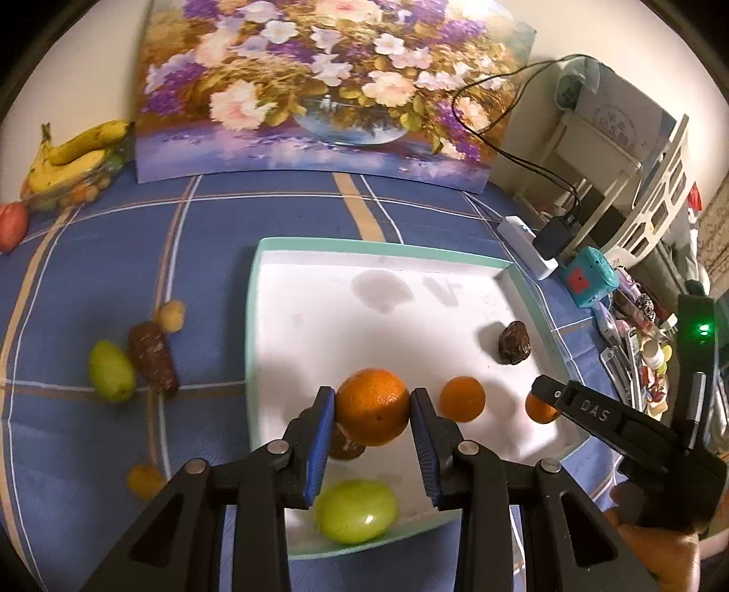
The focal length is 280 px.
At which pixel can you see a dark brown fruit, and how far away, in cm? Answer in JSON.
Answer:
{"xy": [153, 358], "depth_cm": 14.4}

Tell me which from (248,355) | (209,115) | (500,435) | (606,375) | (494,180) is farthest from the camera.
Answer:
(494,180)

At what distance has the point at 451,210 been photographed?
0.40 meters

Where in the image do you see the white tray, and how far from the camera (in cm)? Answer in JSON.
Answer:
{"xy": [319, 328], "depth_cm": 21.6}

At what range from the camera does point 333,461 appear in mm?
164

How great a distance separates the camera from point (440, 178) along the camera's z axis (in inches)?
16.61

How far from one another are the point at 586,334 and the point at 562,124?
1.553 ft

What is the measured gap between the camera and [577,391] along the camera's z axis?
116mm

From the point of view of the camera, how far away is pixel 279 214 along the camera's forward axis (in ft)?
0.90

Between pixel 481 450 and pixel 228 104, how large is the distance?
0.41 meters

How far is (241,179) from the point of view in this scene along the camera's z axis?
0.989 feet

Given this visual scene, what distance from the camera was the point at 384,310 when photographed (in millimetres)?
244

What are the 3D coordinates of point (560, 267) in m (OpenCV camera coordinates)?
(0.352, -0.097, 0.421)

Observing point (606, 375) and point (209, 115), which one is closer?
point (209, 115)

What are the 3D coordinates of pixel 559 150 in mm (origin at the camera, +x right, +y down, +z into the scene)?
(433, -384, 436)

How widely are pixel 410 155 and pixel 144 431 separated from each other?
46.5 cm

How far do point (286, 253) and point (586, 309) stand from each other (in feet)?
1.56

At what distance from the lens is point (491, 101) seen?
0.33 meters

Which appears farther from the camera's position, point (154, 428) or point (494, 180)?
point (494, 180)

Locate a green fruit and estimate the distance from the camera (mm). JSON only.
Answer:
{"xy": [356, 511], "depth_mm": 123}

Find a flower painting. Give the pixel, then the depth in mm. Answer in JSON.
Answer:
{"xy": [319, 87], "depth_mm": 262}
